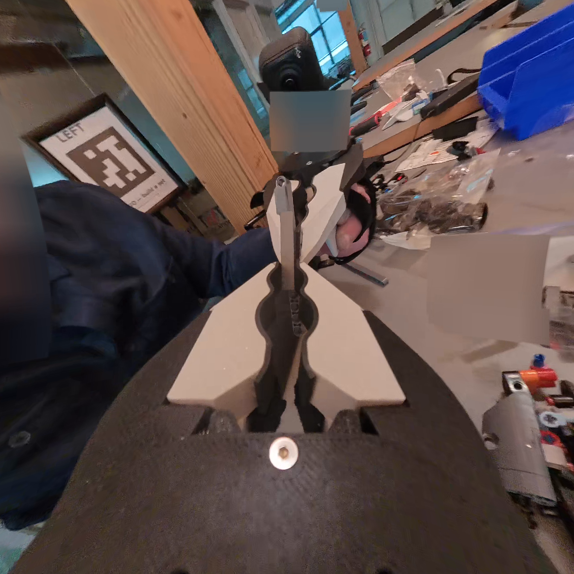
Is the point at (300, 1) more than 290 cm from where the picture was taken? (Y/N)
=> Y
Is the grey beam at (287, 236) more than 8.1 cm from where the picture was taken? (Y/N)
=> Y
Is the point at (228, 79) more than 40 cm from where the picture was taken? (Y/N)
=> Y
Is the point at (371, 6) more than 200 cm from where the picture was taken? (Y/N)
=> Y
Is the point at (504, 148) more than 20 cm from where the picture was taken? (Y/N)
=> Y
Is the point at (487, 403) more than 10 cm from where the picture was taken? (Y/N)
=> Y
